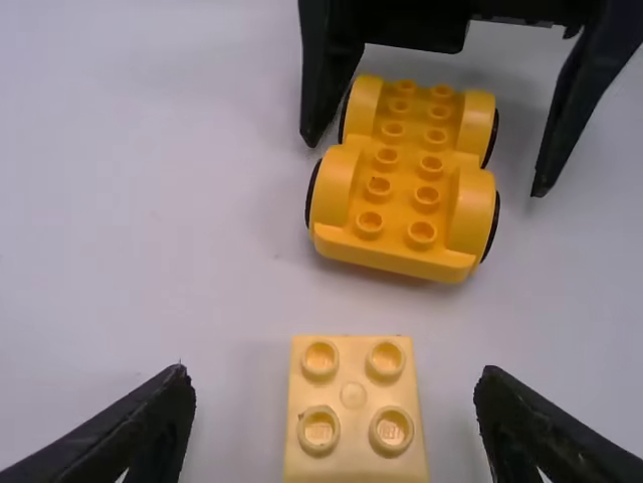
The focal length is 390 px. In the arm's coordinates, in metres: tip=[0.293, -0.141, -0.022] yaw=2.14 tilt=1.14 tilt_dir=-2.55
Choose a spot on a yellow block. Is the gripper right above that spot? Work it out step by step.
Yellow block: at (354, 430)
Going straight down, the gripper lands at: (332, 387)
Offset right in the image ≈ 0.005 m
Offset up in the image ≈ -0.010 m
Image right, in the arm's axes = (cos(yaw), sin(yaw)) = (cos(2.14), sin(2.14)) = (-0.539, 0.842)
Image up, in the arm's axes = (-sin(yaw), cos(yaw)) = (-0.842, -0.539)
Move = offset right · image right + offset up · image up = 0.005 · (-0.539, 0.842) + (-0.010) · (-0.842, -0.539) = (0.006, 0.010) m
Goal = tip + move = (0.293, -0.141) + (0.006, 0.010) = (0.299, -0.131) m
Distance to move = √(0.006² + 0.010²) = 0.012 m
Lined up (within 0.02 m)? 0.012 < 0.02, so yes
